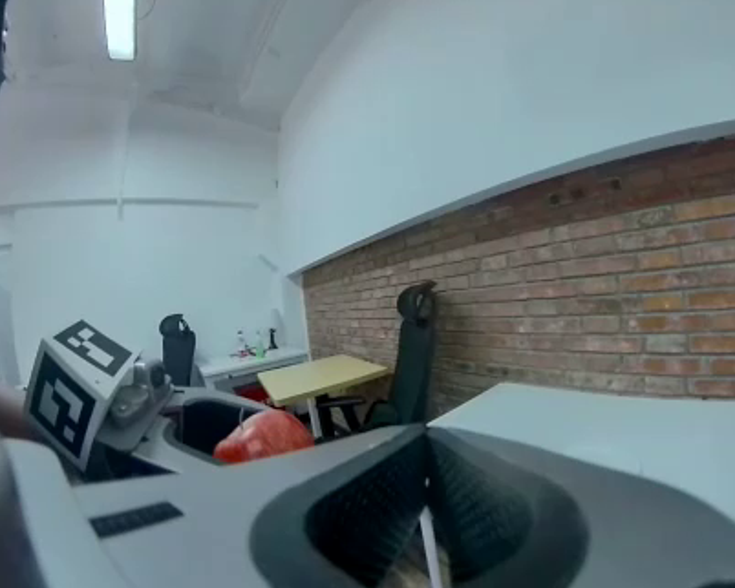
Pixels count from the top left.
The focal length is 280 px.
lens-to-pixel [227, 451] distance (feet) ... 0.6
lens-to-pixel [664, 462] distance (feet) ... 0.8
lens-to-pixel [192, 241] distance (feet) ... 6.8
